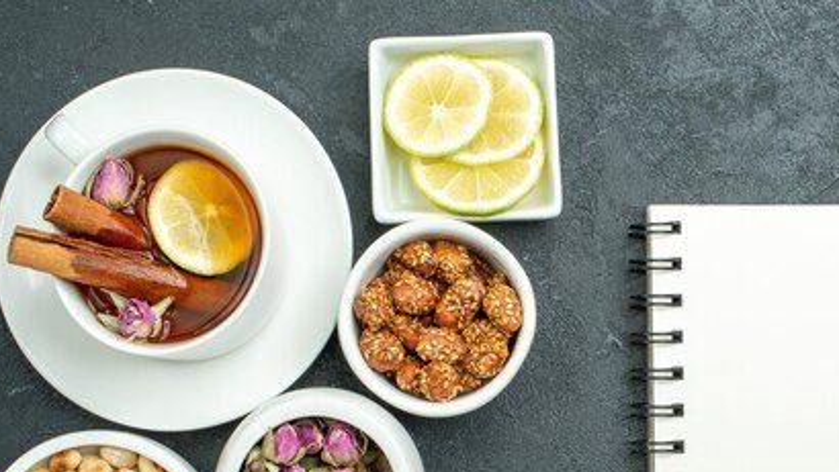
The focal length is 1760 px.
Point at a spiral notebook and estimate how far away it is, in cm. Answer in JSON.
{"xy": [817, 446], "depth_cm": 77.2}
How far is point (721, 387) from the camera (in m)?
0.770
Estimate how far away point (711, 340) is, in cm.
77.0
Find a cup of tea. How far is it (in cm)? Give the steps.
Pixel: (172, 240)
Edges: (127, 133), (222, 354)
Span in the image = sqrt((222 - 127)**2 + (354 - 133)**2) = 241 px
Actual span ~ 9.6 cm
Depth = focal length * actual span / span in the image = 1760 * 9.6 / 241 = 70.1 cm
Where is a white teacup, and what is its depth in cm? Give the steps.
Pixel: (256, 287)
Edges: (62, 115), (234, 348)
Span in the image = sqrt((234 - 62)**2 + (348 - 115)**2) = 290 px
Actual span ~ 11.5 cm
Depth = focal length * actual span / span in the image = 1760 * 11.5 / 290 = 69.8 cm
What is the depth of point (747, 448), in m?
0.771
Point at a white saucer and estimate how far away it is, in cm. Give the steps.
Pixel: (291, 231)
Edges: (86, 407), (283, 105)
Span in the image = sqrt((283 - 86)**2 + (407 - 105)**2) = 361 px
Actual span ~ 15.0 cm
Depth = focal length * actual span / span in the image = 1760 * 15.0 / 361 = 73.1 cm
